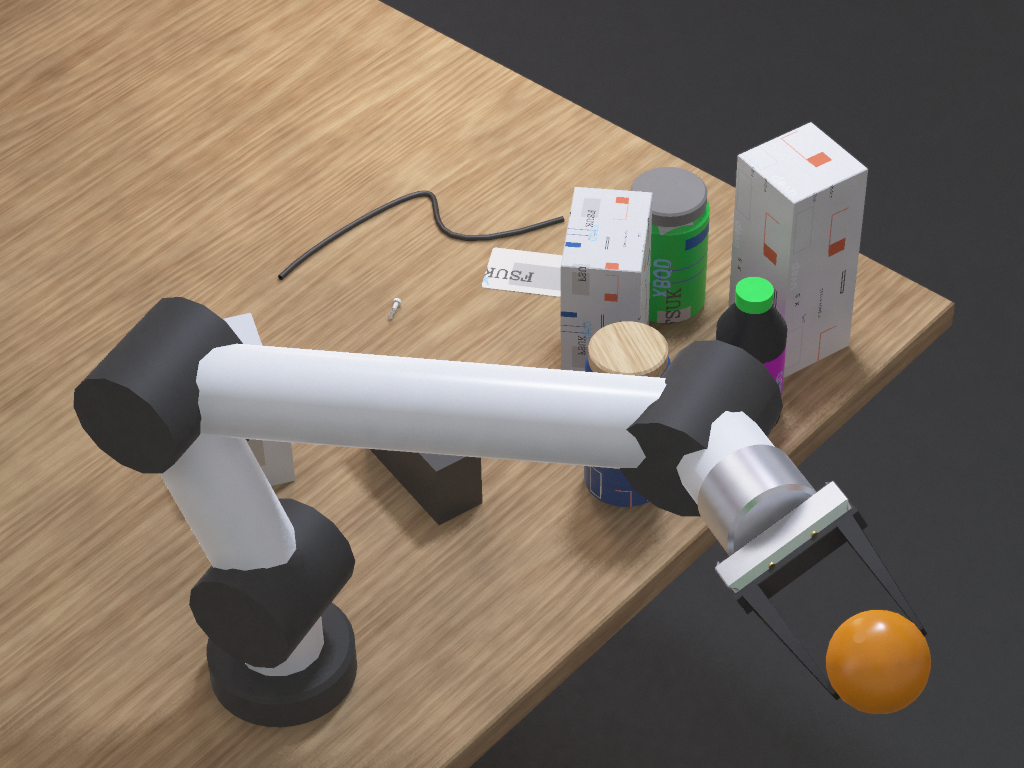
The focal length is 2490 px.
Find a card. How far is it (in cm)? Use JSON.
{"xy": [524, 272], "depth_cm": 221.2}
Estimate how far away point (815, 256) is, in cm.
203.2
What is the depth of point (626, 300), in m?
2.000
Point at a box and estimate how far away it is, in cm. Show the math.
Position in the image: (801, 236)
Edges: (789, 374), (805, 125)
Size in pixels = √((805 − 789)² + (374 − 125)²) = 250 px
True size ≈ 21.6 cm
Distance = focal length × true size ÷ size in pixels = 2490 × 21.6 ÷ 250 = 215.1 cm
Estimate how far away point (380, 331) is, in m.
2.161
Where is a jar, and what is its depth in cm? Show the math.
Position in the image: (676, 242)
Edges: (665, 167), (687, 318)
Size in pixels = √((687 − 665)² + (318 − 167)²) = 153 px
True size ≈ 13.4 cm
Distance = focal length × true size ÷ size in pixels = 2490 × 13.4 ÷ 153 = 218.1 cm
